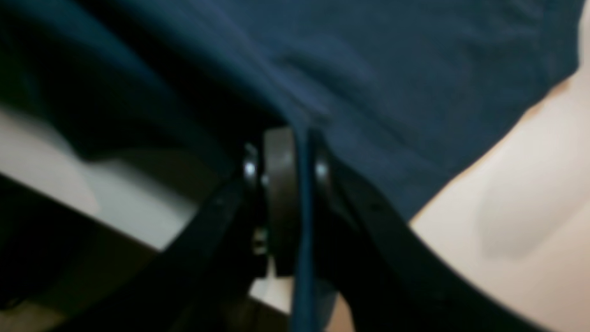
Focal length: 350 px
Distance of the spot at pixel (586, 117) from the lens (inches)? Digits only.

9.5

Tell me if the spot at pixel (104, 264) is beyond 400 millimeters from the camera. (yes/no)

Yes

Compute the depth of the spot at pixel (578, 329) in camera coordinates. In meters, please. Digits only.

0.256

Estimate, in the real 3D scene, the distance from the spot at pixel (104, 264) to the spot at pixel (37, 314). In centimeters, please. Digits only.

19.9

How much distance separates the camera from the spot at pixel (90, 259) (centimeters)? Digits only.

86.2

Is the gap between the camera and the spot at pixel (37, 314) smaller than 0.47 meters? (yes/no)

No

